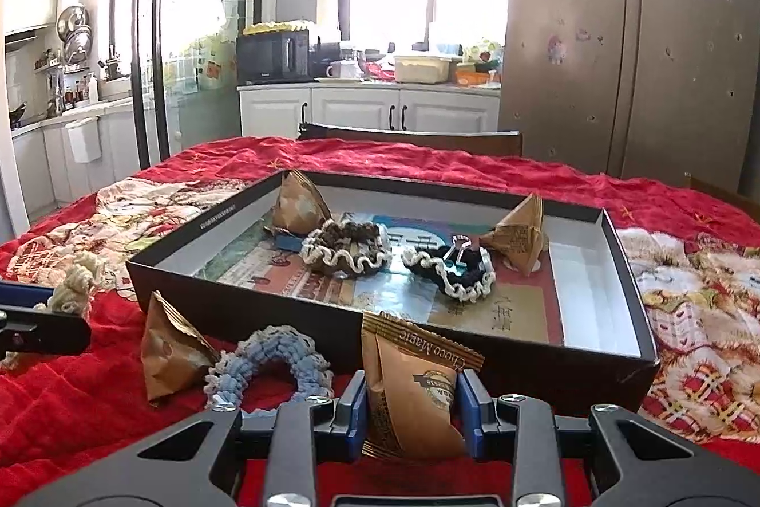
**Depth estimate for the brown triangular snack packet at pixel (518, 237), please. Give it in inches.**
around 12.1 inches

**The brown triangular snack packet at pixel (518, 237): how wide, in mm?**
around 38 millimeters

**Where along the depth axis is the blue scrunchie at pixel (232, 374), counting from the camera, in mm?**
around 197 millimeters

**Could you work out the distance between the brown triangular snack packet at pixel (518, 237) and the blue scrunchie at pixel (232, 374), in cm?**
around 21.6 centimeters

